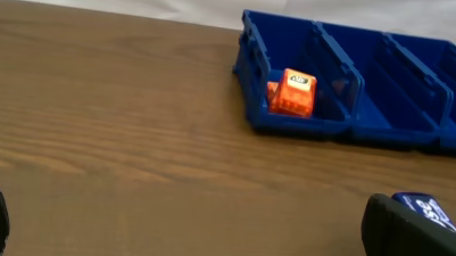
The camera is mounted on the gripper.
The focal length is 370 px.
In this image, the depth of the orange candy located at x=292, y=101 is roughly 0.39 meters.
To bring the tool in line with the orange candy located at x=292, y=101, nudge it right.
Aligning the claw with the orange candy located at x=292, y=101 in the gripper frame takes 0.10 meters to the right and 0.12 meters down.
